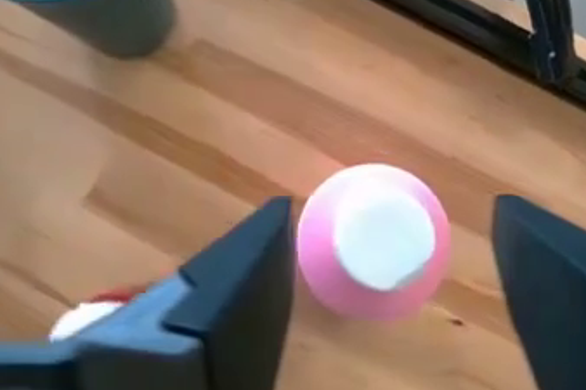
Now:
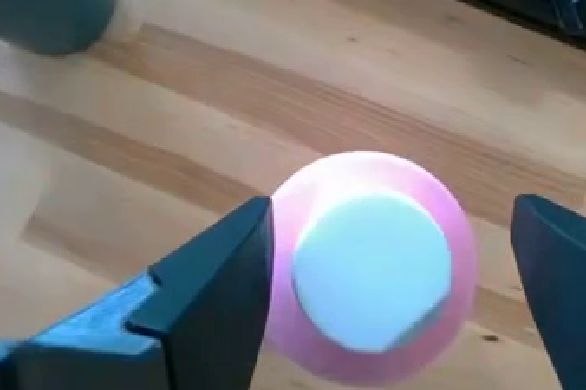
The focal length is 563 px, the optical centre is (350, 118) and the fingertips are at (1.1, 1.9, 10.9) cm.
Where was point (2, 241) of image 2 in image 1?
[66, 207]
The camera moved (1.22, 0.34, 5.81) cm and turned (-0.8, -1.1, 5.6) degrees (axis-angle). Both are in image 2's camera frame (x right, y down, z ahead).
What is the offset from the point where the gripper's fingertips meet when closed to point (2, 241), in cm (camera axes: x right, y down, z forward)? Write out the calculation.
Match in image 1: (66, 207)
Lens distortion: small
Corrected for the turn = (66, 207) rotated by (0.8, 1.1, -5.6) degrees = (90, 225)
Shift in x = 90 − 2 = 88 px
Pixels from centre = 90 − 350 = -260 px
Depth = (focal length × move right − pixels from centre × move ahead) / shift = (563 × 1.22 − (-260) × 5.81) / 88 = (686.86 − (-1510.6)) / 88 = 2197.46 / 88 = 25.0 cm
Right of the camera ≈ -15.7 cm
Down from the camera ≈ 5.5 cm
From the fingertips = (right, down, depth) − fingertips = (-15.7, 5.5, 25.0) − (1.1, 1.9, 10.9) = (-16.8, 3.6, 14.1) cm
Is that point where the fingertips would close? no
